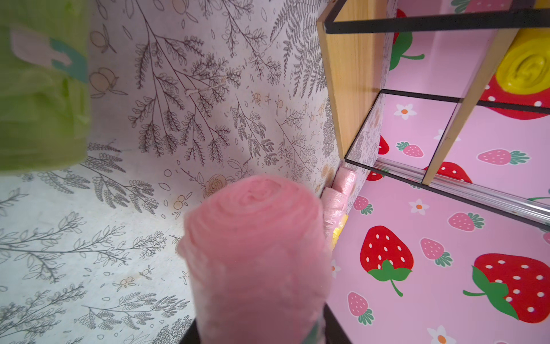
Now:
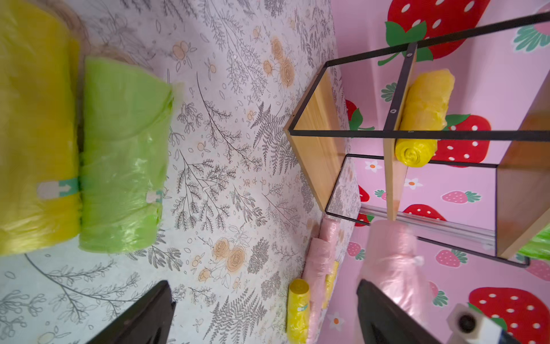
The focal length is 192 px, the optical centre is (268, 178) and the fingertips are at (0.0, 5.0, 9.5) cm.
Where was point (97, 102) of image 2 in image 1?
out of view
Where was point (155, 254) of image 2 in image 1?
[109, 187]
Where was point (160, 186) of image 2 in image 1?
[68, 37]
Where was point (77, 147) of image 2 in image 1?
out of view
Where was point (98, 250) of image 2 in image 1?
out of view
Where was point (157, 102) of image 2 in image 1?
out of view
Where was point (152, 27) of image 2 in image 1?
out of view
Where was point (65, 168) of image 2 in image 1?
out of view
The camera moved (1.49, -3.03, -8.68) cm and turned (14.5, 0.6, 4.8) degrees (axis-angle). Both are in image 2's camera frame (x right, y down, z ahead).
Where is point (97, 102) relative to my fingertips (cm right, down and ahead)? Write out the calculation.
Match in image 1: out of view, so can't triangulate
Estimated depth ≈ 13.3 cm
Right of the camera ≈ -11.8 cm
Down from the camera ≈ -4.9 cm
From the fingertips = (right, down, depth) − fingertips = (-11.8, -4.9, 13.3) − (0.0, 5.0, 9.5) = (-11.8, -9.9, 3.8) cm
Between the fingers? no
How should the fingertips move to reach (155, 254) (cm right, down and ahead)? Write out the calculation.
Match in image 1: (109, 187)
Lens distortion: small
Corrected for the turn = (109, 187) rotated by (-14.5, -0.6, -4.8) degrees = (100, 252)
Parallax in x = 100 − 155 = -55 px
Pixels from centre = 100 − 268 = -168 px
Depth = (focal length × move right − pixels from centre × move ahead) / parallax = (192 × 1.49 − (-168) × (-8.68)) / (-55) = (286.08 − 1458.24) / (-55) = -1172.16 / (-55) = 21.3 cm
Right of the camera ≈ -12.4 cm
Down from the camera ≈ 7.8 cm
From the fingertips = (right, down, depth) − fingertips = (-12.4, 7.8, 21.3) − (0.0, 5.0, 9.5) = (-12.4, 2.8, 11.8) cm
Between the fingers? no
